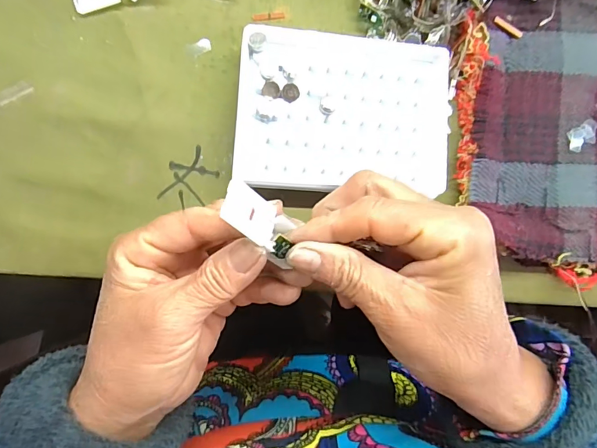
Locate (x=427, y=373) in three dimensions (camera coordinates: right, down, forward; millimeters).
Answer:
(56, 65, 176)

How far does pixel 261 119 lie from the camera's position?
0.802 ft

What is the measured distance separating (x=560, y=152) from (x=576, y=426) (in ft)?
0.573

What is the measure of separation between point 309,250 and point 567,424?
5.55 inches

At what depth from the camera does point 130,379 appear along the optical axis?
0.594 feet

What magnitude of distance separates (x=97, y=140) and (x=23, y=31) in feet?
0.266

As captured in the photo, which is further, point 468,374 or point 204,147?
point 204,147

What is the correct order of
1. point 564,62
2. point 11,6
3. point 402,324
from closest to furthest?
point 402,324 → point 11,6 → point 564,62

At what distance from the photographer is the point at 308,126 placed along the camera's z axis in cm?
25.0

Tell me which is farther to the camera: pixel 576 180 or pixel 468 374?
pixel 576 180

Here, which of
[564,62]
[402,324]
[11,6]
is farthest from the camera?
[564,62]

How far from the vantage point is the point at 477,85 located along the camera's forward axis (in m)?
0.270

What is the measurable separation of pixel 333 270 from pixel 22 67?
0.228m

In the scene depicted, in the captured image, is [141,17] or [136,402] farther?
[141,17]

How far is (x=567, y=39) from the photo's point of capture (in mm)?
276

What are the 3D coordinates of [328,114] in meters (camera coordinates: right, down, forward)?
(0.018, -0.067, 0.249)

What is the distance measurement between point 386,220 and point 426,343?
5.4cm

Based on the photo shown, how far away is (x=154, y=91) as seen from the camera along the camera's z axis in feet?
0.837

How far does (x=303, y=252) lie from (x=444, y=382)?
8.3 cm

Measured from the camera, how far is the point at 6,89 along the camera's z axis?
243mm

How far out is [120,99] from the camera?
0.825 ft

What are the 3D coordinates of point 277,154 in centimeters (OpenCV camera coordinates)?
(-1.3, -4.2, 24.7)

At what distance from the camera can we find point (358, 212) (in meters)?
0.175
